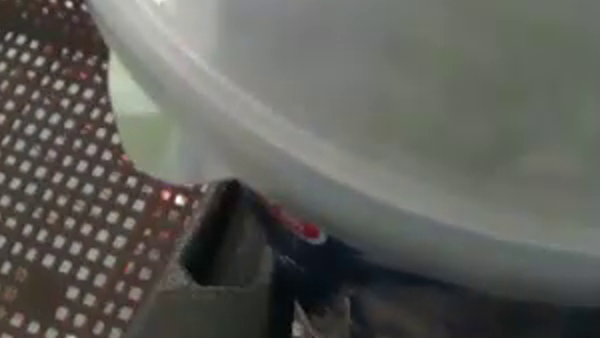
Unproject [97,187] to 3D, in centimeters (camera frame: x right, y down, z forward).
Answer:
(-10.9, 0.9, 36.8)

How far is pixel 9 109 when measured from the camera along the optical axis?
1.263 ft

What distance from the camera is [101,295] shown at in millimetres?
351

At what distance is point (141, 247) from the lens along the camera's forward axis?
35.8cm

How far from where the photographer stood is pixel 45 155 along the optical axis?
0.376 m

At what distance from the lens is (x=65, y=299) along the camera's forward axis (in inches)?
13.88

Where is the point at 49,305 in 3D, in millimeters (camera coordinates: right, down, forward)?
(-127, 69, 353)

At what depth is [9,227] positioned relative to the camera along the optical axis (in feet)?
1.205

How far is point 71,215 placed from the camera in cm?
36.4

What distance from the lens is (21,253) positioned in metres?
0.362

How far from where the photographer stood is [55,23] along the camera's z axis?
0.381 metres
